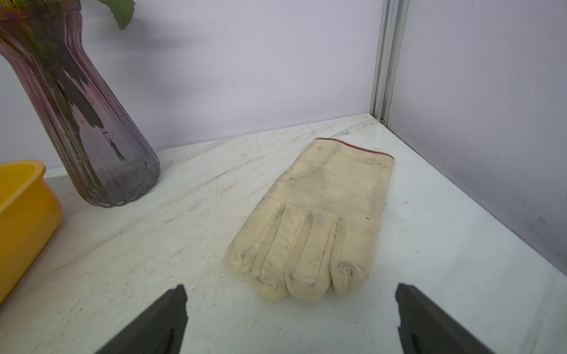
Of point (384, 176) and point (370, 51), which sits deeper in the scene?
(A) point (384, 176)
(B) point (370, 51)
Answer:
B
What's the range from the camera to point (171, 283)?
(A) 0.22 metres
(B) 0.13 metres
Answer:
A
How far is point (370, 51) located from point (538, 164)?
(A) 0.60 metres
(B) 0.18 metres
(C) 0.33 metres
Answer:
C
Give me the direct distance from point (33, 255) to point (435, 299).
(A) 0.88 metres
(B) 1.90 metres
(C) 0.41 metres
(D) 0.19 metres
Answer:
C
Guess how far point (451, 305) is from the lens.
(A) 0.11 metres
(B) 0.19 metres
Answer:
B
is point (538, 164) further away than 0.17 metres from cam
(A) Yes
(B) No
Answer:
A
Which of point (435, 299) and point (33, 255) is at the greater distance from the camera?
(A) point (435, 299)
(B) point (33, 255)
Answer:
B
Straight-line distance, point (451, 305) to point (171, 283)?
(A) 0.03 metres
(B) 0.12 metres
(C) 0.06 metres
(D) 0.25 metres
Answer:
D
